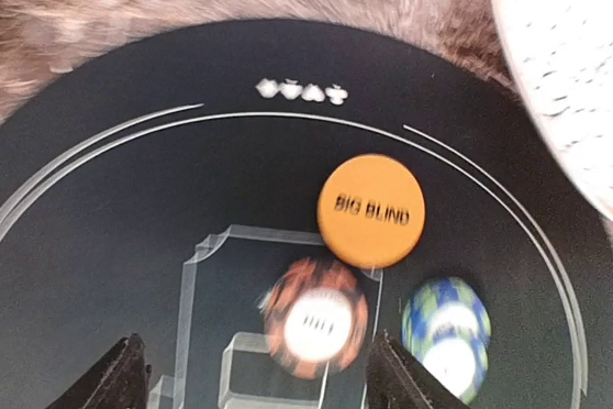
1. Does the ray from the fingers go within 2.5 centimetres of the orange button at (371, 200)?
No
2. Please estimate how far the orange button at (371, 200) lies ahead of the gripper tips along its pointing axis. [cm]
Close to 7.9 centimetres.
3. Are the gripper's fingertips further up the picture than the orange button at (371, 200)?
No.
